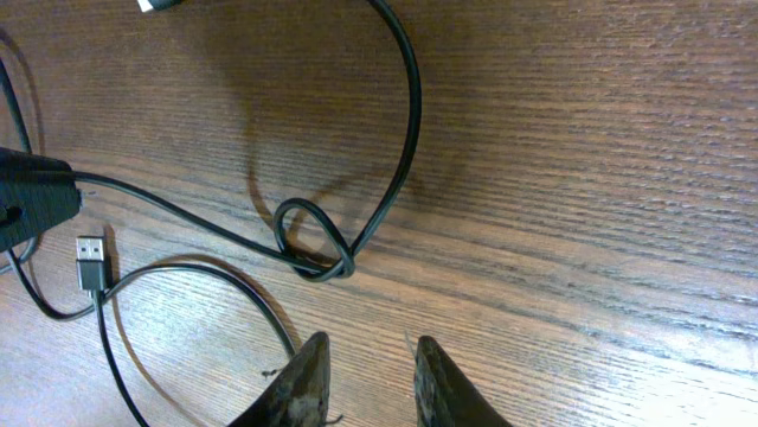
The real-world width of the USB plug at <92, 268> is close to 1.6 cm.
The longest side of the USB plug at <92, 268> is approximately 2.9 cm.
